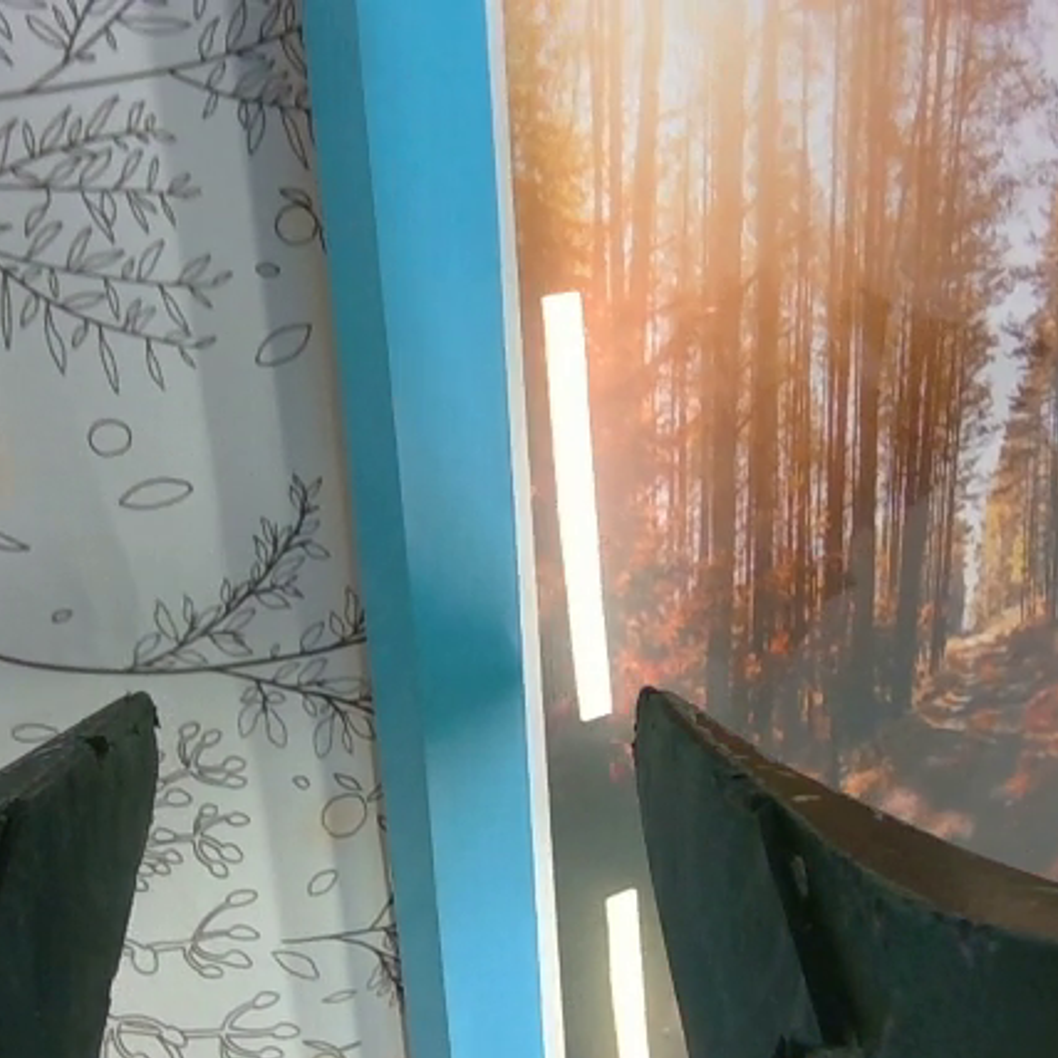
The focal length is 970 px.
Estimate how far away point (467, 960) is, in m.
0.175
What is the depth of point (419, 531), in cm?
15.5
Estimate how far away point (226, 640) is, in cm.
16.5
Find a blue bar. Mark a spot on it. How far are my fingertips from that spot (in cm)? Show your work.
Where the fingertips would meet: at (393, 726), depth ~ 14.9 cm
Blue bar: at (400, 68), depth ~ 13.8 cm
Forward = object depth - fingertip depth = 13.8 - 14.9 = -1.1 cm
Right of the fingertips ~ 0.1 cm
Down from the fingertips ~ -9.6 cm
Total distance = sqrt(forward**2 + right**2 + down**2) = sqrt((-1.1)**2 + 0.1**2 + (-9.6)**2) = 9.7 cm
